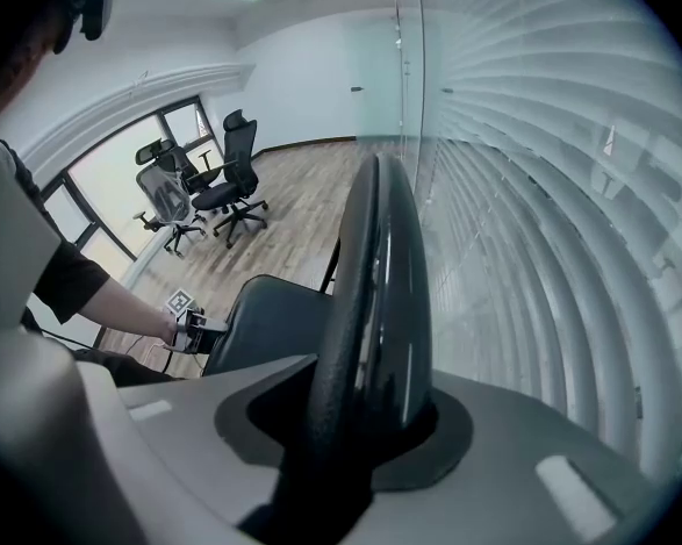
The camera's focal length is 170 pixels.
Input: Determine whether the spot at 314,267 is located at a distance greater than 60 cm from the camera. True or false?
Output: True.
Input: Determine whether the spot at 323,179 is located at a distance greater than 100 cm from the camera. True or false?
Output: True.
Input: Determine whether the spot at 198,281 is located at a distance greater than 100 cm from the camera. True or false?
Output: True.
